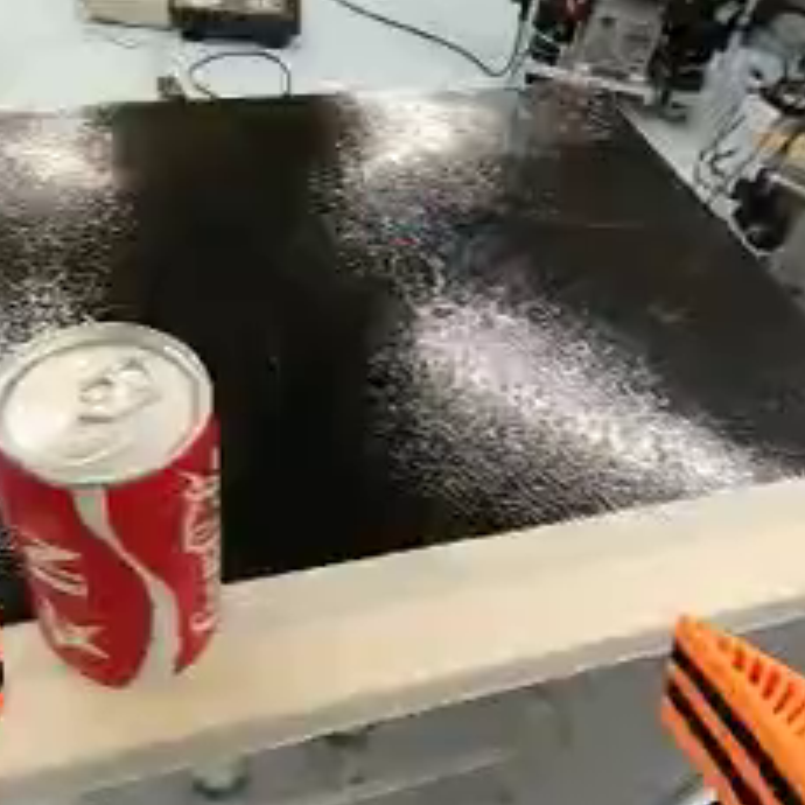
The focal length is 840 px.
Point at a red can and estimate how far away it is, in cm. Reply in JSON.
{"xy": [110, 537], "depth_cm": 21.0}
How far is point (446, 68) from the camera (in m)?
2.381
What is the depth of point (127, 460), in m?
0.199
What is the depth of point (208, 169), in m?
0.458
